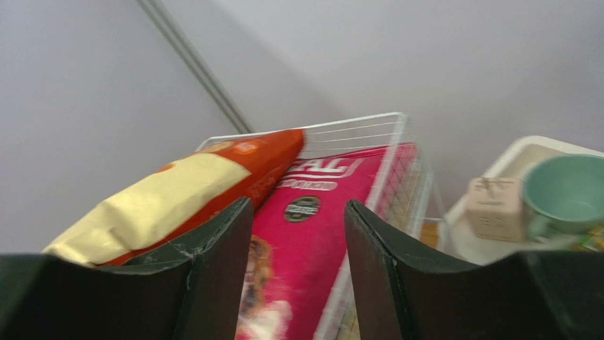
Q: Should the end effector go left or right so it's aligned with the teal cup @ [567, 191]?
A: Right, no doubt.
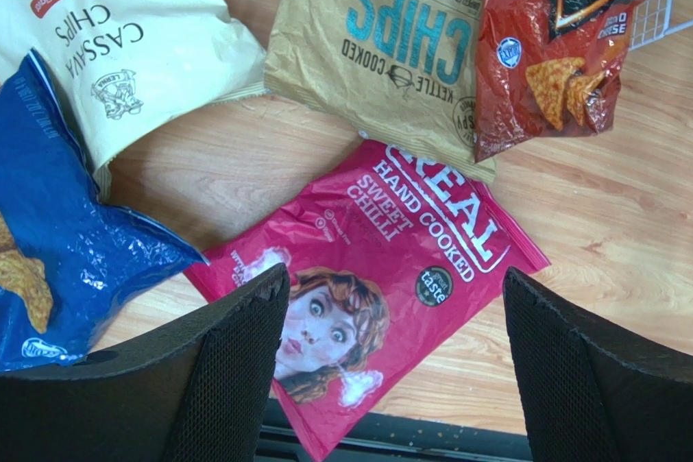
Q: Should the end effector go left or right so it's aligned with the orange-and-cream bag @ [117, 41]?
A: Left, no doubt.
